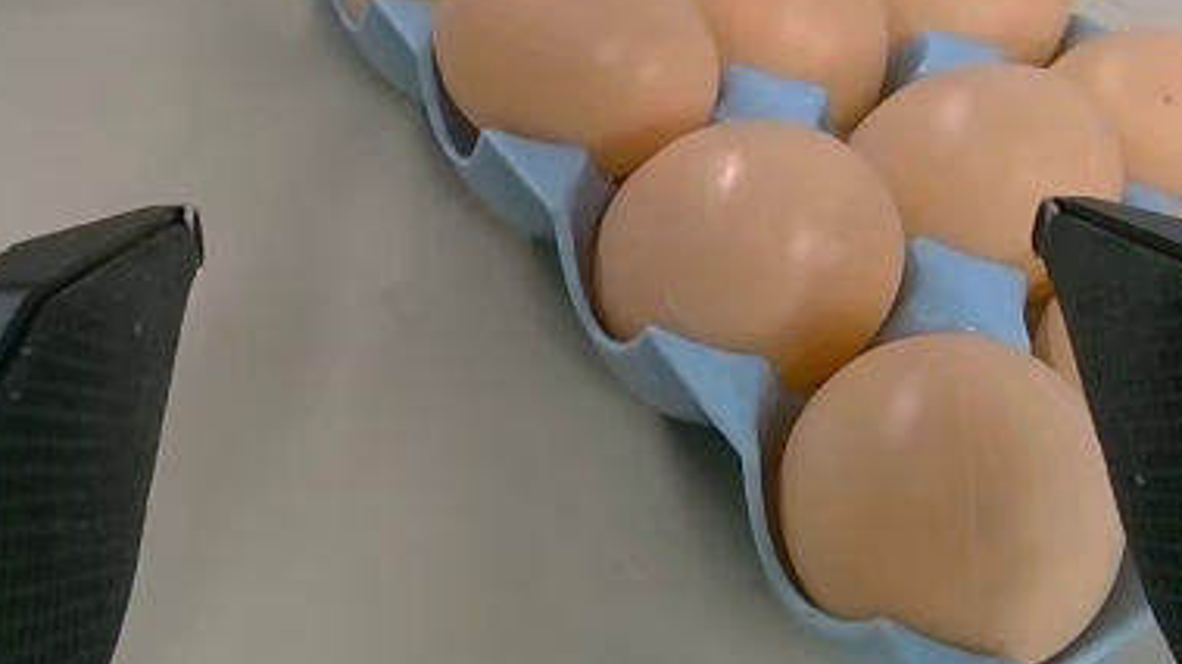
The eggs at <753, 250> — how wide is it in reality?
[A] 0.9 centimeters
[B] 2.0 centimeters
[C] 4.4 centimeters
C
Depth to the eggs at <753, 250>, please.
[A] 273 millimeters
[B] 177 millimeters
B
